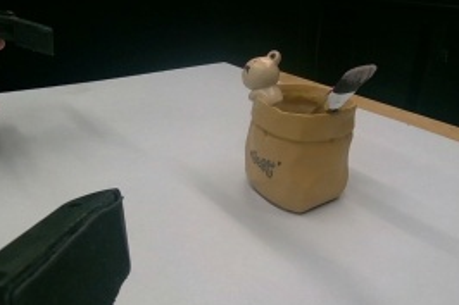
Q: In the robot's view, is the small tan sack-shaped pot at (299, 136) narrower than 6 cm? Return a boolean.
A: false
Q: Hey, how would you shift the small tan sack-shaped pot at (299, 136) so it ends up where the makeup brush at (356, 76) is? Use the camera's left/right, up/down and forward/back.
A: right by 3 cm / up by 3 cm / back by 3 cm
